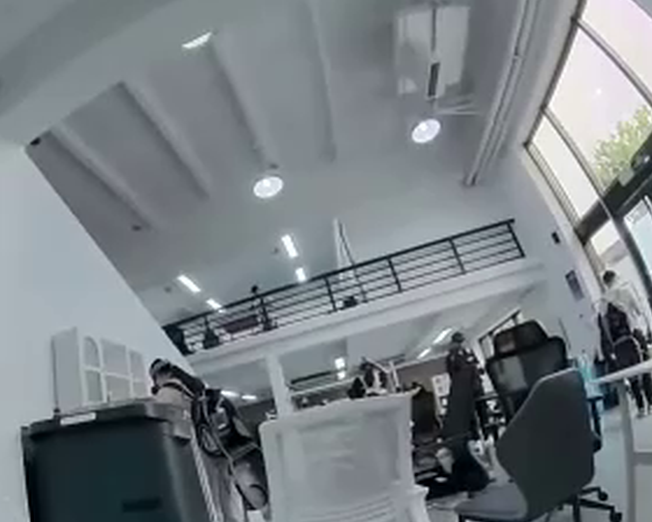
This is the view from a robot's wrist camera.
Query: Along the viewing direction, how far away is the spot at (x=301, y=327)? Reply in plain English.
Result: Around 5.68 m.
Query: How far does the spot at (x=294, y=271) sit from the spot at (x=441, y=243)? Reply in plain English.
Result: Looks like 2.48 m.
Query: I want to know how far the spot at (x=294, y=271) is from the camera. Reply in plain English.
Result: Looks like 6.39 m.
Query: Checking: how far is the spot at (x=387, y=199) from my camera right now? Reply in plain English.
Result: It's about 6.50 m away.
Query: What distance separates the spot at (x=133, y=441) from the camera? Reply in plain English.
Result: Depth: 0.83 m.
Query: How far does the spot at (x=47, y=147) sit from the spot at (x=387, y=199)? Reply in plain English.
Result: It's about 5.48 m.
